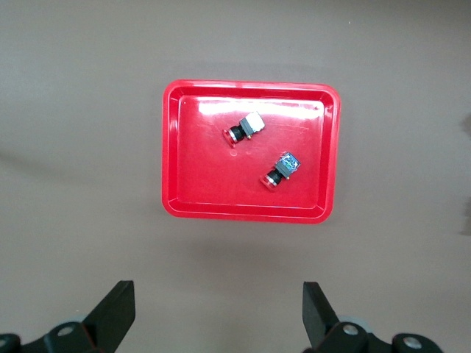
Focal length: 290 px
Question: Is a red tray in the frame? Write 1 for yes and 0 for no.
Answer: 1

